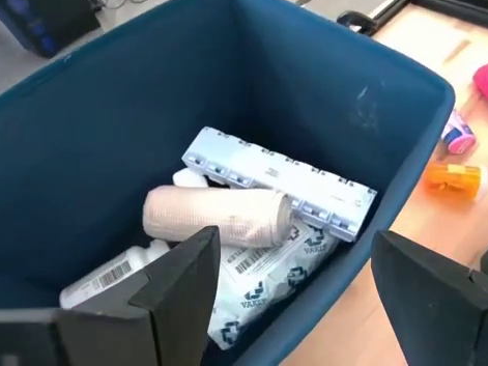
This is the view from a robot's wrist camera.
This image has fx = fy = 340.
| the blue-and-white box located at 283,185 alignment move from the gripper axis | 0.009 m to the right; 0.071 m down. |
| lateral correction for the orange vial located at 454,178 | Right. |
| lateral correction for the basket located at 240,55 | Left. |
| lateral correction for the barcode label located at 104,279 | Left. |
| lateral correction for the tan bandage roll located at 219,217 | Left. |
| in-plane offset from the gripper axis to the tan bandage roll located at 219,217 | 0.056 m to the left; 0.090 m down. |
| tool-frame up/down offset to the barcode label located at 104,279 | 0.182 m down. |
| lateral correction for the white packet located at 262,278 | Left. |
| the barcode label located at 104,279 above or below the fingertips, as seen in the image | Below. |
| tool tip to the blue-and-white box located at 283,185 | 0.253 m. |
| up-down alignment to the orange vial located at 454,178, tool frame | 0.090 m down. |
